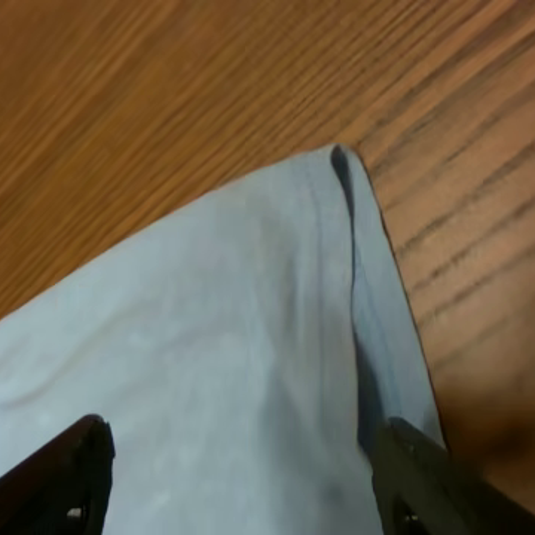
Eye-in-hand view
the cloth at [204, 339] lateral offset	0.5 in left
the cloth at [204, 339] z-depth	6.4 in
